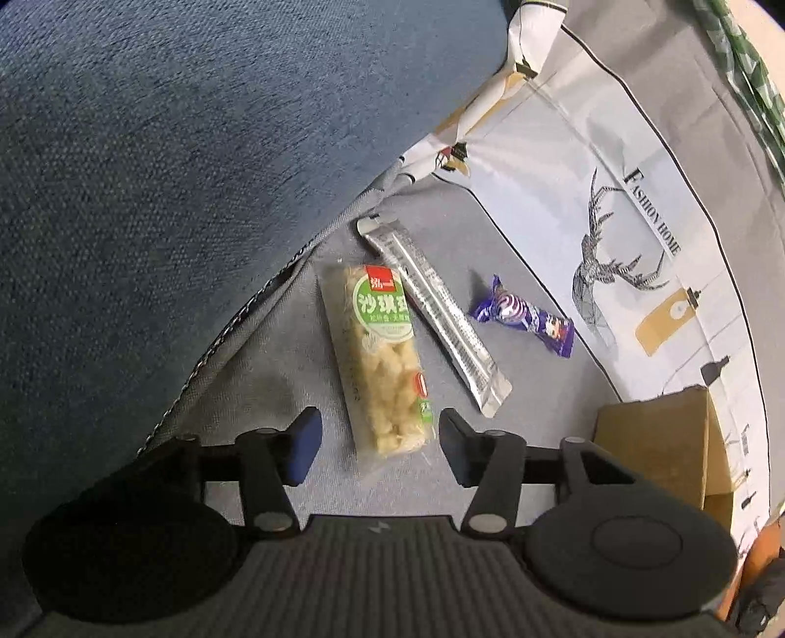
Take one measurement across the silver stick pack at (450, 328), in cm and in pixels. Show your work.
Actual span ≈ 16.4 cm
Opposite edges: (375, 218), (502, 404)
Span in the image = √((502 - 375)² + (404 - 218)²) = 225 px
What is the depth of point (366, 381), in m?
0.156
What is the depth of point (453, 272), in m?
0.282
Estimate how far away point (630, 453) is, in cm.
27.6
